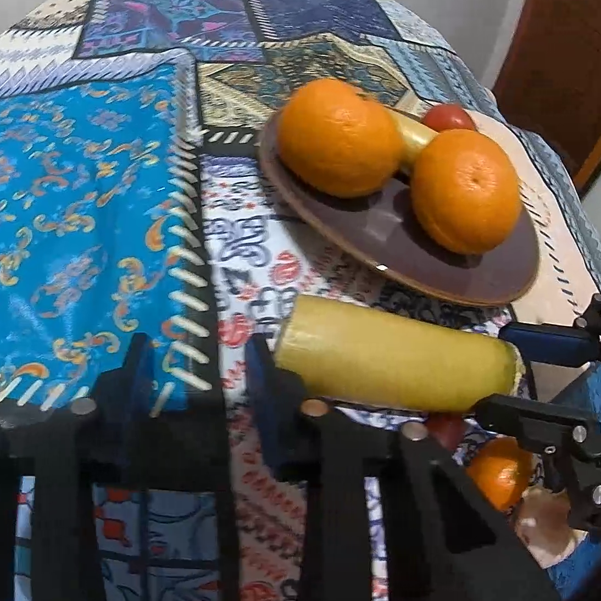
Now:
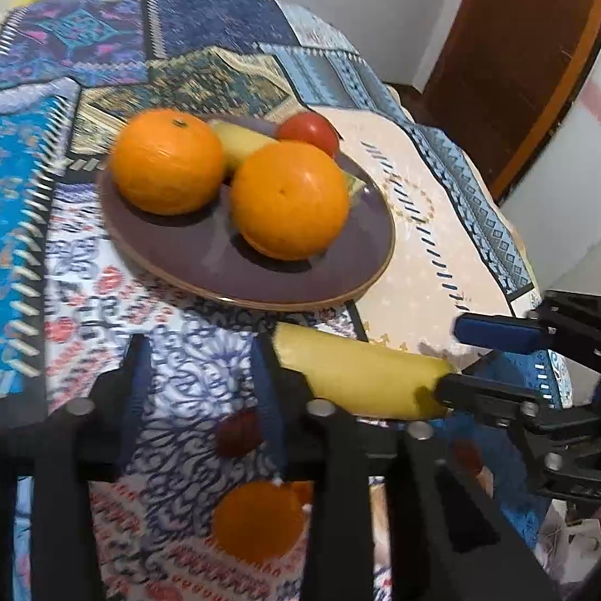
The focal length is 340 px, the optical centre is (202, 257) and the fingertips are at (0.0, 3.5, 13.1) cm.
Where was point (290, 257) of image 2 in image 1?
[471, 251]
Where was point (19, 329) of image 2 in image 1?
[186, 329]
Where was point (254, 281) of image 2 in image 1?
[440, 274]
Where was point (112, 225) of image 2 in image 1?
[297, 201]
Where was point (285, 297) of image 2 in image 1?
[468, 292]
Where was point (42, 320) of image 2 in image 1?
[214, 318]
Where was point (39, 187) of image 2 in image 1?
[182, 156]
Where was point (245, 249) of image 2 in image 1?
[423, 240]
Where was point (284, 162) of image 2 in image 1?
[469, 149]
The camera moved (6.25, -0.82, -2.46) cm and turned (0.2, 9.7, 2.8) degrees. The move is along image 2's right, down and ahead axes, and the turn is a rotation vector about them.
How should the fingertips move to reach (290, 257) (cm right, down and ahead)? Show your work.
Match in image 1: (471, 251)
Lens distortion: too large to triangulate
Depth by eye ≈ 17.1 cm
Right of the camera = (x − centre x) × depth ÷ focal length = (290 − 202) × 17.1 ÷ 340 = 4.4 cm
Down from the camera = (y − centre y) × depth ÷ focal length = (257 − 257) × 17.1 ÷ 340 = 0.0 cm
From the fingertips = (right, down, depth) − fingertips = (4.4, 0.0, 17.1) − (0.0, 3.5, 13.1) = (4.4, -3.5, 4.0) cm
If I closed now, would that point be between the fingertips? no
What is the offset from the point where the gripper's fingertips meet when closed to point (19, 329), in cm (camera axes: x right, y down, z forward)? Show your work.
Match in image 1: (186, 329)
Lens distortion: too large to triangulate
Depth by eye ≈ 14.4 cm
Right of the camera ≈ -8.9 cm
Down from the camera ≈ 3.5 cm
From the fingertips = (right, down, depth) − fingertips = (-8.9, 3.5, 14.4) − (0.0, 3.5, 13.1) = (-8.9, 0.0, 1.3) cm
If I closed now, would that point be between the fingertips? no
